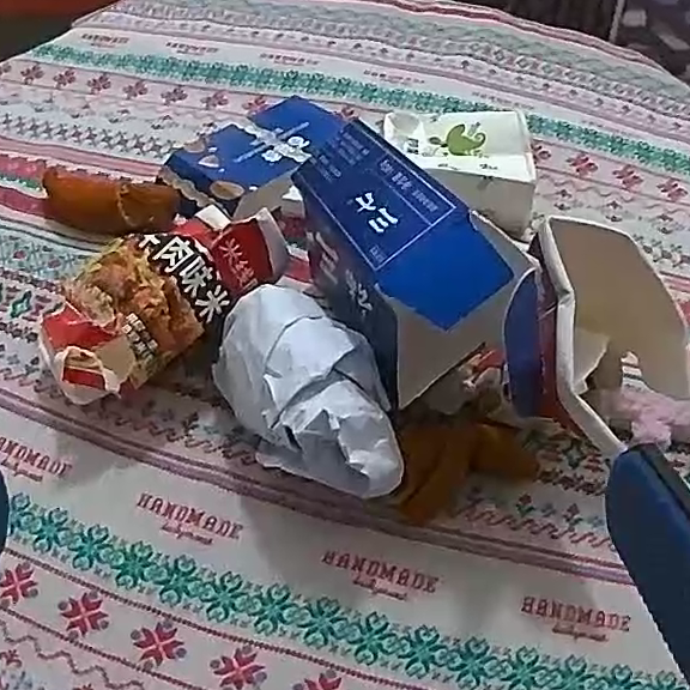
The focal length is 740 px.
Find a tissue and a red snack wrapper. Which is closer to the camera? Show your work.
Tissue: pixel (298, 382), depth ≈ 23.2 cm
Red snack wrapper: pixel (145, 296), depth ≈ 26.9 cm
Depths: 23.2 < 26.9
Closer: tissue
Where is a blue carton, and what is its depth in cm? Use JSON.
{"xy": [405, 264], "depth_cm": 23.3}
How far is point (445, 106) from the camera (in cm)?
43.5
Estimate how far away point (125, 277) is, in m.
0.273
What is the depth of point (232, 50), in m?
0.489
